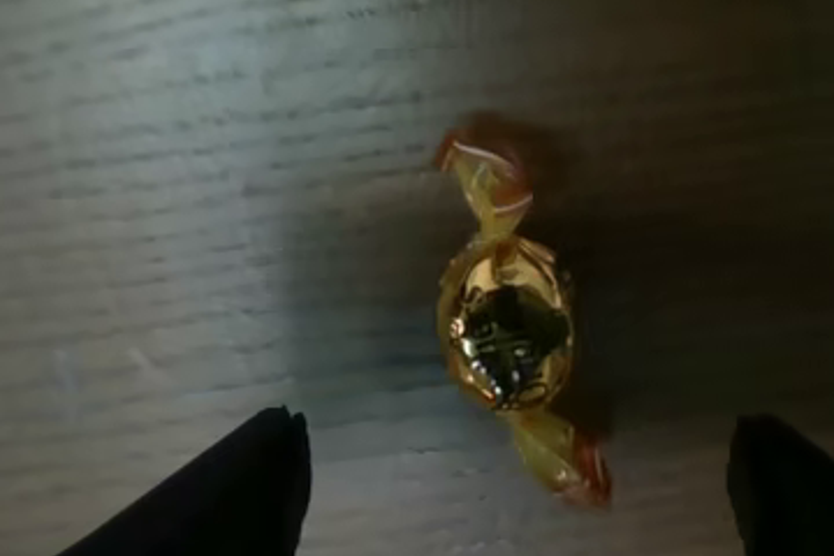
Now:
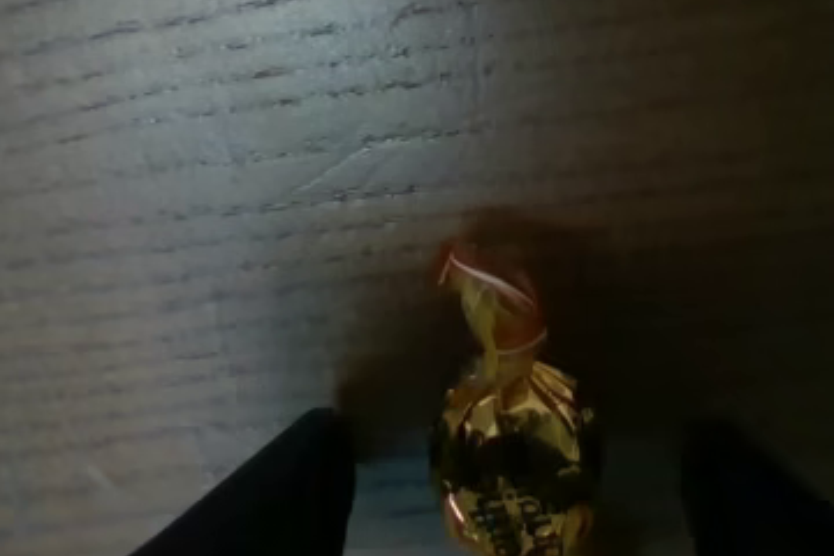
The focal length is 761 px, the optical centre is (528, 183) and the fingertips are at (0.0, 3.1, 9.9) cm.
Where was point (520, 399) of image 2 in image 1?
[511, 261]
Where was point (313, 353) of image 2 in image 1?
[329, 244]
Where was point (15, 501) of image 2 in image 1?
[68, 383]
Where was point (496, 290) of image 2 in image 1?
[490, 163]
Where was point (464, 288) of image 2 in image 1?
[462, 172]
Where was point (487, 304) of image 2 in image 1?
[483, 180]
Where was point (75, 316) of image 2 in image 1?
[124, 212]
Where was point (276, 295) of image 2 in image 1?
[299, 191]
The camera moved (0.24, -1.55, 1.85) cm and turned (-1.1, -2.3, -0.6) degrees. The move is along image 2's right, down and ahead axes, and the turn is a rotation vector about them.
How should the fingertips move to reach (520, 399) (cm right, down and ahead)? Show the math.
In image 1: (511, 261)
Lens distortion: small
Without the rotation = (511, 261) rotated by (1.1, 2.3, 0.6) degrees = (541, 246)
Disparity in y = 246 - 399 = -153 px
Pixels from centre = 246 - 183 = 63 px
Depth = (focal length · move down - pixels from centre · move ahead) / disparity = (761 · (-1.55) - 63 · 1.85) / (-153) = (-1179.55 - 116.55) / (-153) = -1296.1 / (-153) = 8.5 cm
Right of the camera = (x - centre x) · depth / focal length = (520 - 528) · 8.5 / 761 = -0.1 cm
Down from the camera = (y - centre y) · depth / focal length = (399 - 183) · 8.5 / 761 = 2.4 cm
Offset = (right, down, depth) - fingertips = (-0.1, 2.4, 8.5) - (0.0, 3.1, 9.9) = (-0.1, -0.7, -1.4) cm
Would closing now pinch that exact spot? maybe
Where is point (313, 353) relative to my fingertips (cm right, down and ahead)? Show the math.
In image 1: (329, 244)
Lens distortion: small
Without the rotation = (329, 244) rotated by (1.1, 2.3, 0.6) degrees = (361, 227)
Disparity in y = 227 - 353 = -126 px
Pixels from centre = 227 - 183 = 44 px
Depth = (focal length · move down - pixels from centre · move ahead) / disparity = (761 · (-1.55) - 44 · 1.85) / (-126) = (-1179.55 - 81.4) / (-126) = -1260.95 / (-126) = 10.0 cm
Right of the camera = (x - centre x) · depth / focal length = (313 - 528) · 10.0 / 761 = -2.8 cm
Down from the camera = (y - centre y) · depth / focal length = (353 - 183) · 10.0 / 761 = 2.2 cm
Offset = (right, down, depth) - fingertips = (-2.8, 2.2, 10.0) - (0.0, 3.1, 9.9) = (-2.8, -0.9, 0.1) cm
Would closing now pinch that exact spot? maybe
